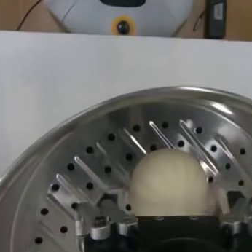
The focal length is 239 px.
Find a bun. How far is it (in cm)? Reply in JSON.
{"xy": [167, 182], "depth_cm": 23.0}
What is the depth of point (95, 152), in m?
0.220
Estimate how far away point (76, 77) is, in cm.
35.0
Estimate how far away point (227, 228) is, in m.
0.147
